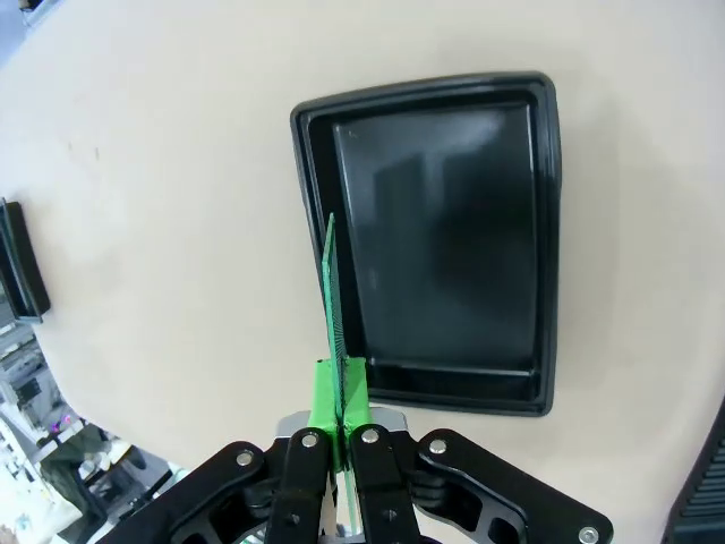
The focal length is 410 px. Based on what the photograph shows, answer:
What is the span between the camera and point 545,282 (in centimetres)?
20.3

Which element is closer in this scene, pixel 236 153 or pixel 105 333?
pixel 236 153

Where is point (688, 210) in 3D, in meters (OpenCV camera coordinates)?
(0.182, -0.039, 0.177)

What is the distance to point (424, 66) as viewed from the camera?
20.5cm

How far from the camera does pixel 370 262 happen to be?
26.0 cm

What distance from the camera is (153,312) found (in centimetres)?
37.0

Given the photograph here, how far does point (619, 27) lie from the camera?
15.7cm

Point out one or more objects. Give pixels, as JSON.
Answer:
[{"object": "BCB", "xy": [334, 298]}]

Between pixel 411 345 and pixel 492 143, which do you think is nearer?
pixel 492 143

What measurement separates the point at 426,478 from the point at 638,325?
0.627ft

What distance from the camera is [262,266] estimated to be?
0.30m

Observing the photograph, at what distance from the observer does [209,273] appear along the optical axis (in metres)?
0.32

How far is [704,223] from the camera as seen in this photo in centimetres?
17.5

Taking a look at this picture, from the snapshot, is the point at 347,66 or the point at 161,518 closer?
the point at 161,518

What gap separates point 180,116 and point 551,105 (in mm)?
256

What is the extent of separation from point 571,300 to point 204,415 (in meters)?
0.37

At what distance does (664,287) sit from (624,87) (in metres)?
0.12

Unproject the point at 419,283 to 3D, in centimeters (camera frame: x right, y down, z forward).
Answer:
(3.5, 0.2, 25.4)
